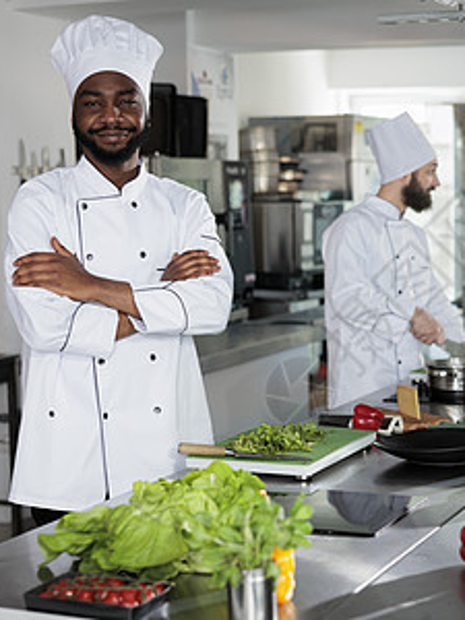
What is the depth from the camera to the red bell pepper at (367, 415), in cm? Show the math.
Opposite edges: (351, 417), (384, 417)
Actual size parallel to the image plane ~ 8.0 cm
Apparent size = 384 - 351 = 33 px
Focal length ~ 1130 px
Depth = focal length * actual size / apparent size = 1130 * 8.0 / 33 = 273.9 cm
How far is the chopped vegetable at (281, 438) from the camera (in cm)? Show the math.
Opposite edges: (227, 440), (324, 437)
Actual size parallel to the image plane ~ 21.0 cm
Apparent size = sqrt((324 - 227)**2 + (440 - 437)**2) = 97 px
Depth = focal length * actual size / apparent size = 1130 * 21.0 / 97 = 244.6 cm
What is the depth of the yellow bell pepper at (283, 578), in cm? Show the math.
Opposite edges: (284, 549), (286, 604)
Actual size parallel to the image plane ~ 7.9 cm
Apparent size = sqrt((286 - 284)**2 + (604 - 549)**2) = 55 px
Depth = focal length * actual size / apparent size = 1130 * 7.9 / 55 = 162.3 cm
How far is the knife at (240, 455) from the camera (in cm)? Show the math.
Opposite edges: (178, 449), (310, 457)
Actual size parallel to the image plane ~ 28.1 cm
Apparent size = sqrt((310 - 178)**2 + (457 - 449)**2) = 132 px
Depth = focal length * actual size / apparent size = 1130 * 28.1 / 132 = 240.6 cm
